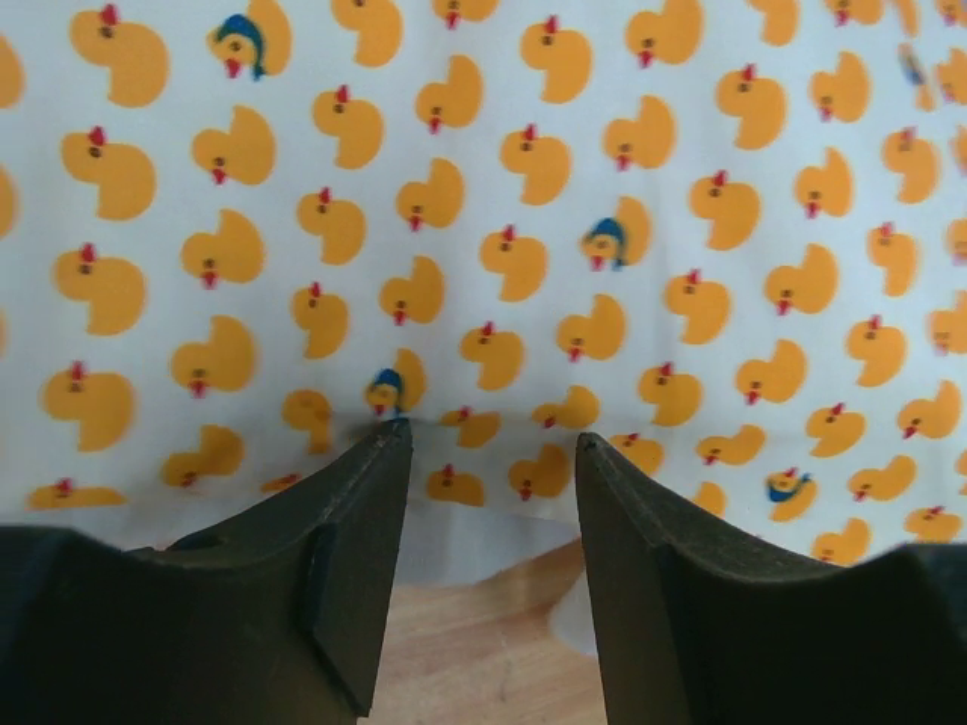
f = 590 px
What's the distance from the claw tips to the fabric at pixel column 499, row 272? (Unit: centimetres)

4.2 cm

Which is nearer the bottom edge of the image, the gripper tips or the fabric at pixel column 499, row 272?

the gripper tips

